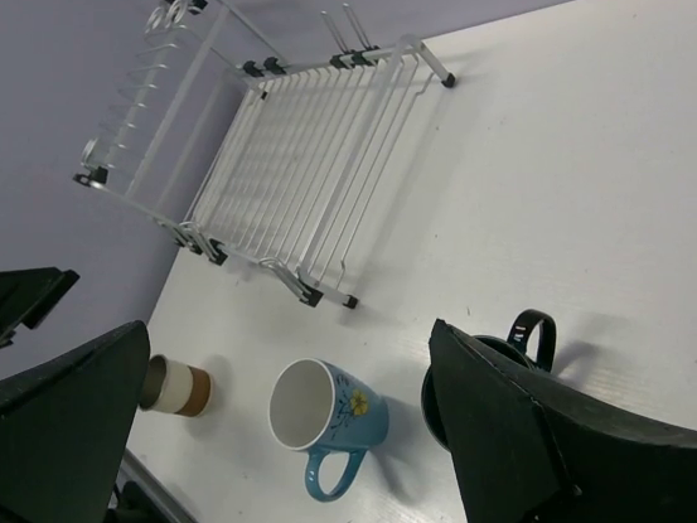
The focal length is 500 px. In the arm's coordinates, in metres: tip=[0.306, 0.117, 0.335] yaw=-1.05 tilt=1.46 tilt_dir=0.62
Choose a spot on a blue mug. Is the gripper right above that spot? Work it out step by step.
Blue mug: pixel (349, 424)
Spot straight below the gripper: (608, 469)
Offset right in the image ≈ -0.172 m
Offset up in the image ≈ 0.047 m
Image right, in the arm's axes = (cos(yaw), sin(yaw)) = (cos(-1.05), sin(-1.05)) = (0.498, -0.867)
Image up, in the arm's axes = (-sin(yaw), cos(yaw)) = (0.867, 0.498)
Move = offset right · image right + offset up · image up = -0.172 · (0.498, -0.867) + 0.047 · (0.867, 0.498) = (-0.045, 0.173) m
Target = tip + move = (0.306, 0.117) + (-0.045, 0.173) = (0.261, 0.290) m
Distance to move = √((-0.045)² + 0.173²) = 0.179 m
Lined up (within 0.02 m)? 0.179 ≥ 0.02, so no
